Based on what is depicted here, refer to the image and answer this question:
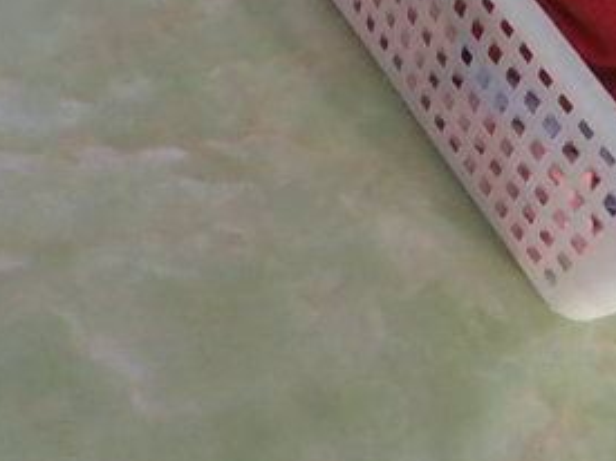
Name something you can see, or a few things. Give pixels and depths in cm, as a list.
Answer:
- white perforated plastic basket (440, 30): 30.2 cm
- green marbled table (36, 231): 28.3 cm

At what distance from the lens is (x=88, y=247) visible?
0.28 metres

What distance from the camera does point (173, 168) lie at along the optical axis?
1.020 ft

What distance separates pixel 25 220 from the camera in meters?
0.28

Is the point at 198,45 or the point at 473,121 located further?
the point at 198,45

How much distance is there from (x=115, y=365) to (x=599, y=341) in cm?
17.8

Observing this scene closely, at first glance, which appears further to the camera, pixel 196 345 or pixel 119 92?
pixel 119 92

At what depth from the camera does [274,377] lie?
28.0 centimetres

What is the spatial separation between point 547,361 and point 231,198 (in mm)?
128

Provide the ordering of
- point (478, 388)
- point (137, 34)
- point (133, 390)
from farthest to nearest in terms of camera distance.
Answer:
1. point (137, 34)
2. point (478, 388)
3. point (133, 390)

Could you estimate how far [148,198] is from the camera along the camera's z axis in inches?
11.89

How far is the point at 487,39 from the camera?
10.93 inches

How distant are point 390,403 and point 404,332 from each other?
0.03 m

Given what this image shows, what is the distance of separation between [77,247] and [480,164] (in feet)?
0.46

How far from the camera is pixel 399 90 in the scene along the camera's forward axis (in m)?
0.35

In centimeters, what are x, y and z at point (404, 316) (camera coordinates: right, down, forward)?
(3.4, 3.0, 30.7)

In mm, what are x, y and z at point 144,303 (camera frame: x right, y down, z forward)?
(-50, 22, 281)

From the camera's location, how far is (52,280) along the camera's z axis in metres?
0.28
